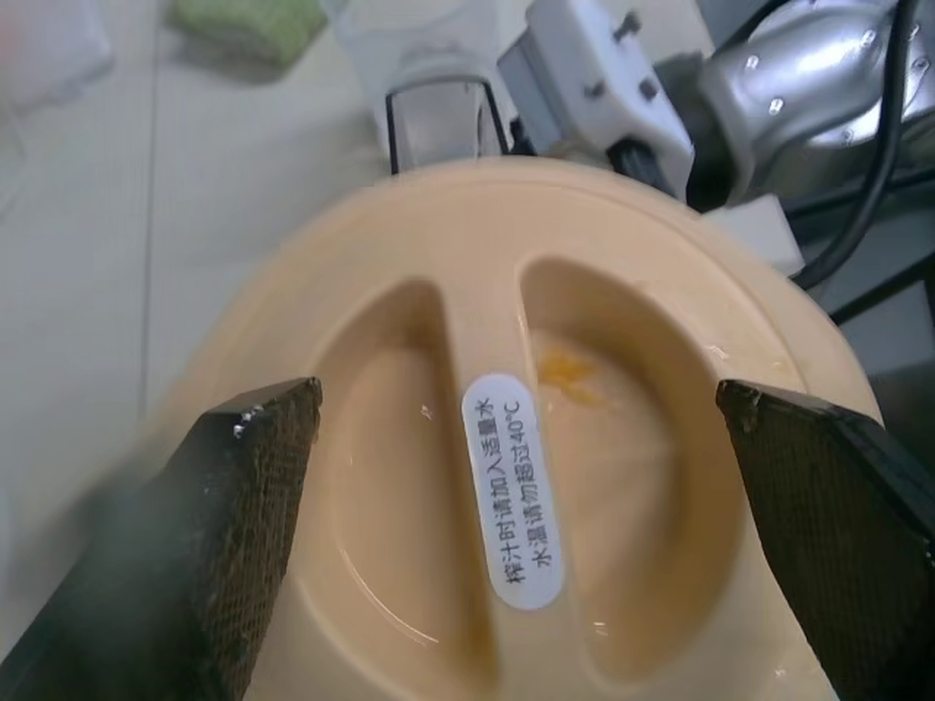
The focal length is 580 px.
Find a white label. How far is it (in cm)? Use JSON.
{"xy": [498, 408], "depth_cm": 10.0}
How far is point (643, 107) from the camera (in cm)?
15.4
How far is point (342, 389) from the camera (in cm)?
11.2
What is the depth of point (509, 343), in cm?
10.4
